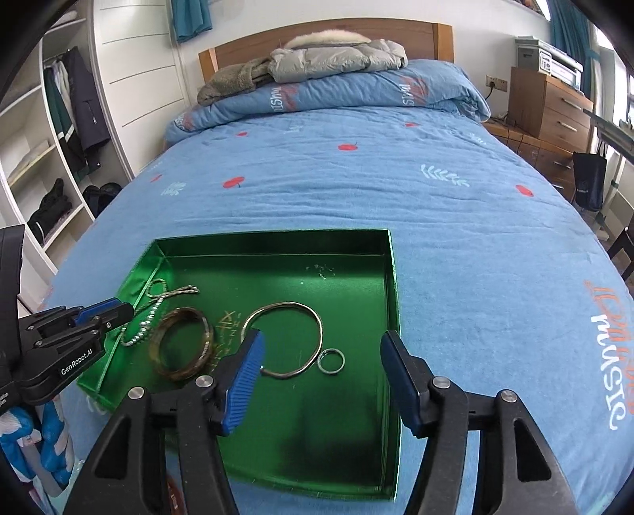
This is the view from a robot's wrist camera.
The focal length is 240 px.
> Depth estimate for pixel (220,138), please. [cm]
About 73 cm.
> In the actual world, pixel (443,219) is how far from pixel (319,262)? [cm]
It comes to 18 cm.
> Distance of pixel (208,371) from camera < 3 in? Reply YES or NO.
NO
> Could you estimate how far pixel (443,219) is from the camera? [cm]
Its depth is about 29 cm.
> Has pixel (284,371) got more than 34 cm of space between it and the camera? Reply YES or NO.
NO
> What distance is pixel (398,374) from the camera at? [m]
About 0.09 m from the camera.
